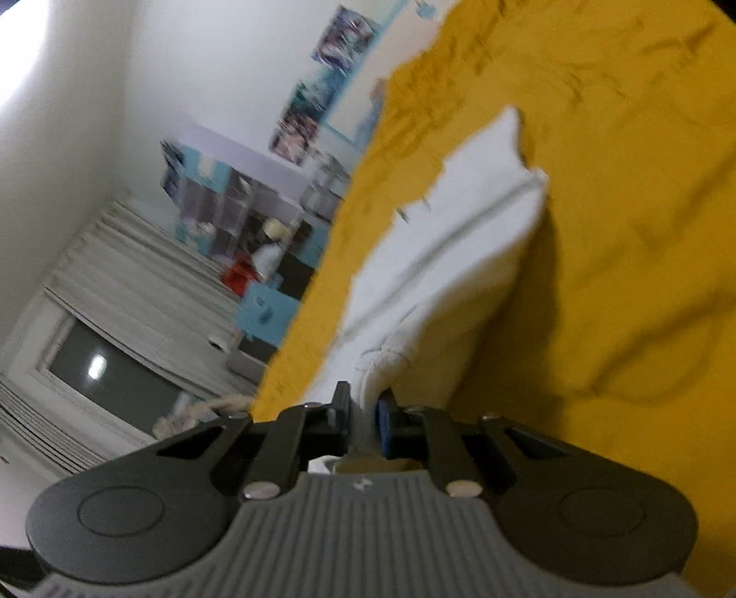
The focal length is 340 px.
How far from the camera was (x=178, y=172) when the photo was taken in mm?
2666

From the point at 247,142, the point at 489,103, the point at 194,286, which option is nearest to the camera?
the point at 489,103

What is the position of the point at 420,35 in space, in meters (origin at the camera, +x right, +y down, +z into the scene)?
(0.310, -1.535, 1.464)

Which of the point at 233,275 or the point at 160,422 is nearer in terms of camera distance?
the point at 160,422

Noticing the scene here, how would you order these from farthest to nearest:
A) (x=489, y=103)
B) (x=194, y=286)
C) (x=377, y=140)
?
1. (x=194, y=286)
2. (x=377, y=140)
3. (x=489, y=103)

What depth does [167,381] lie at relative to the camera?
2.668 metres

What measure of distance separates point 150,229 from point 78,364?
1.561m

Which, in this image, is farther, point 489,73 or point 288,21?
point 288,21

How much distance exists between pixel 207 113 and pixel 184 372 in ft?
7.237

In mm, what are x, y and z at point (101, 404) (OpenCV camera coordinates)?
(-2303, 831, 2272)

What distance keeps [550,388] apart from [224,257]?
3464 millimetres

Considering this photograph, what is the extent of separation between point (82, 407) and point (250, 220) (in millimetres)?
2283

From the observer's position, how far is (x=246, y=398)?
8.480 feet

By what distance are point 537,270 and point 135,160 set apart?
3841 millimetres

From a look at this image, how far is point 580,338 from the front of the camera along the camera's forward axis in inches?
6.80

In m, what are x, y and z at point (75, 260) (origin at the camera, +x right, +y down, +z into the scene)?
(-2.874, -0.488, 2.487)

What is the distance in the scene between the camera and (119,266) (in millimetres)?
2719

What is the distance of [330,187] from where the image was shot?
227.9cm

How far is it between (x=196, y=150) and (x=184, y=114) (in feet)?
1.487

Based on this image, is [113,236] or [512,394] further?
[113,236]

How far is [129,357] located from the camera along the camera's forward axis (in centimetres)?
256.1

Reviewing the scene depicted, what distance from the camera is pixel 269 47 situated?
1740mm

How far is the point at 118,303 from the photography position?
8.473ft
